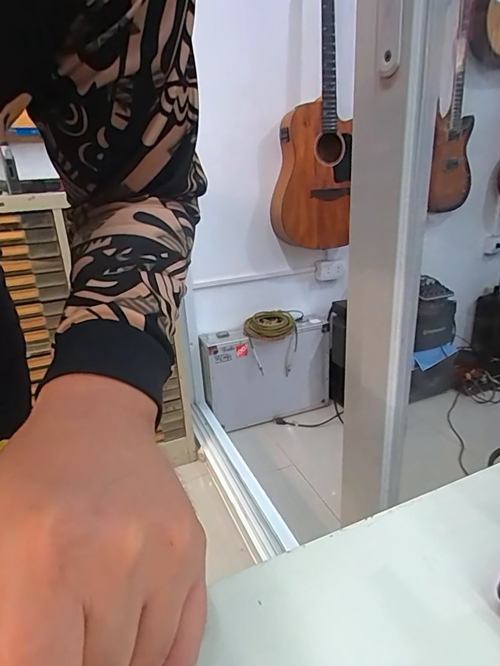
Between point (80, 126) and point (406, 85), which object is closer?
point (80, 126)

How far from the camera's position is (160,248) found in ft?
1.044

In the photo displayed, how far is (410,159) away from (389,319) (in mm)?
156

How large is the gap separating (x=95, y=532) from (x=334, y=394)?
1739 mm

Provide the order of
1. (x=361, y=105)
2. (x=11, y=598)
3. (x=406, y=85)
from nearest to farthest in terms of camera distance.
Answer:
(x=11, y=598)
(x=406, y=85)
(x=361, y=105)

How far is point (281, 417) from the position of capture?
5.680ft

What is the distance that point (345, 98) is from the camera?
1.367 metres

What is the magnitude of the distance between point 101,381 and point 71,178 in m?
0.191

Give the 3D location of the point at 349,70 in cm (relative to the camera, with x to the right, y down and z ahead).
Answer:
(32.1, -84.5, 132.5)

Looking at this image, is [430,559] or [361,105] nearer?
[430,559]

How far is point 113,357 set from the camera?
0.241 meters

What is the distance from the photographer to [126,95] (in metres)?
0.268

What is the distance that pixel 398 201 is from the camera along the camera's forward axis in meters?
0.394

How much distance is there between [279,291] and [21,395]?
1.231m

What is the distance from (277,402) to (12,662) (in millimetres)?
1591

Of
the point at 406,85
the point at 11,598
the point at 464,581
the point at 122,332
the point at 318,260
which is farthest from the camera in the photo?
the point at 318,260

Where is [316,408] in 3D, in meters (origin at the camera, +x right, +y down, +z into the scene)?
(0.280, 0.321, 1.741)

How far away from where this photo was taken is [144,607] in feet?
0.461

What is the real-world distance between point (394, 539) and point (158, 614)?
13.8 cm

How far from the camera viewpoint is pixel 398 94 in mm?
367

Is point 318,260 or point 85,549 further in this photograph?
point 318,260

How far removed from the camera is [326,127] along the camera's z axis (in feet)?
5.015

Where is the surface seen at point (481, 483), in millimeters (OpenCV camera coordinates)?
(146, 95, 259)
